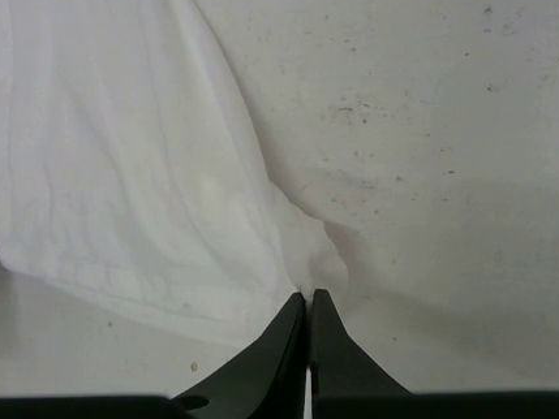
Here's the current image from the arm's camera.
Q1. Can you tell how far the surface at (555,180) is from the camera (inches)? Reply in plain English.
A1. In this image, the depth of the surface at (555,180) is roughly 5.6 in.

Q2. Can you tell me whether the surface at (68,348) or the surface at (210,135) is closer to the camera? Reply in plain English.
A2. The surface at (68,348) and the surface at (210,135) differ in depth, and the closer of them is the surface at (210,135).

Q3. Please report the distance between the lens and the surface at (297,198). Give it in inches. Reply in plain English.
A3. The distance between the camera and the surface at (297,198) comes out to 8.0 in.

